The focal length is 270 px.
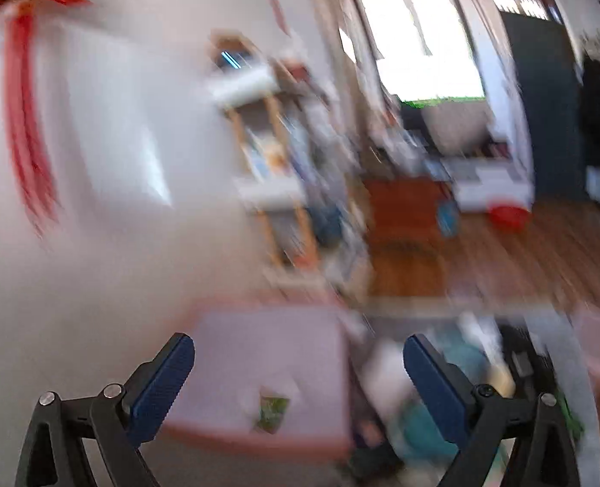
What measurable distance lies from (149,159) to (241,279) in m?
0.412

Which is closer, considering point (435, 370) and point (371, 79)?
point (435, 370)

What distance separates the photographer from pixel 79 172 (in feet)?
1.089

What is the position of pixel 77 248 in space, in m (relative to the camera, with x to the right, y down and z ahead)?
(-0.379, 0.002, 0.328)

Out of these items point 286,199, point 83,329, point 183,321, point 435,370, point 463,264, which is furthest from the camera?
point 463,264

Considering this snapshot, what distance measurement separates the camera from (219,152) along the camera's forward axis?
671mm

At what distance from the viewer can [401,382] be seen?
0.386 metres

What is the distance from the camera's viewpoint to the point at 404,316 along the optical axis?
591 mm

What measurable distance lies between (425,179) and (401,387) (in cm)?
126.1

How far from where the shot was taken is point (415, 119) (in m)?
1.939

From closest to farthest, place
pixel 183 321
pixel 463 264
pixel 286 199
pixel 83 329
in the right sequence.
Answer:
pixel 83 329, pixel 183 321, pixel 286 199, pixel 463 264

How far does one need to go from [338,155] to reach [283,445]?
41.44 inches

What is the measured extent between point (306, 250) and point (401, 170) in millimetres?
927

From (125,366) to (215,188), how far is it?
484 millimetres

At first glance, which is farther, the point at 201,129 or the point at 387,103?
the point at 387,103

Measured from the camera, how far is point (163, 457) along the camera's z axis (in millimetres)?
330

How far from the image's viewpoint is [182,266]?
1.795 ft

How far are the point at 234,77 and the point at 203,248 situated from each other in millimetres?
461

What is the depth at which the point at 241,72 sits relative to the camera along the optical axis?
0.569 meters

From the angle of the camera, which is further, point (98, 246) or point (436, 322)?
point (436, 322)

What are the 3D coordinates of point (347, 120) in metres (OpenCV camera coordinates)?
(0.296, -0.758, 1.468)

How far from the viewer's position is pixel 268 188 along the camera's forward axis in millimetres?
698

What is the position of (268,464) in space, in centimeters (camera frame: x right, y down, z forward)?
(-5.2, 37.3, 32.5)
